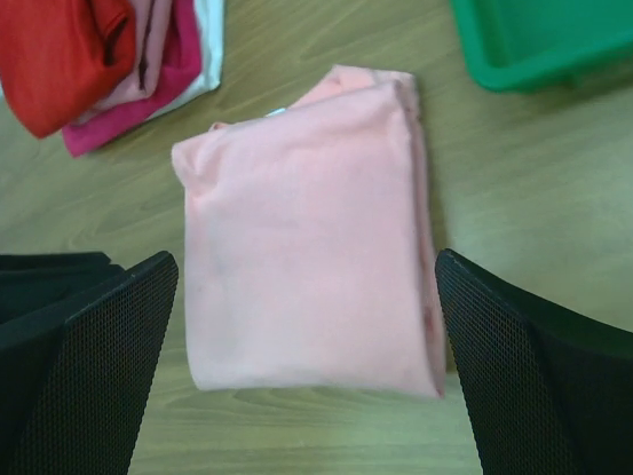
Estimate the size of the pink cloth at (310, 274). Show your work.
Actual span ≈ 21.1 cm
Edge pixels: (297, 103), (319, 384)
Span in the image = √((319 - 297)² + (384 - 103)²) = 282 px
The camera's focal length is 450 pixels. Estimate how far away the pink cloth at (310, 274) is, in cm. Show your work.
Distance from the camera = focal length × actual span / span in the image = 450 × 21.1 / 282 = 33.7 cm
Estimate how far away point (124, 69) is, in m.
0.383
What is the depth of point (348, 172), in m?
0.328
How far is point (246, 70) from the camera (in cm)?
44.0
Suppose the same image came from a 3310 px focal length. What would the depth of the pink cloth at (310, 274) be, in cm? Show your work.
Distance from the camera = focal length × actual span / span in the image = 3310 × 21.1 / 282 = 247.7 cm
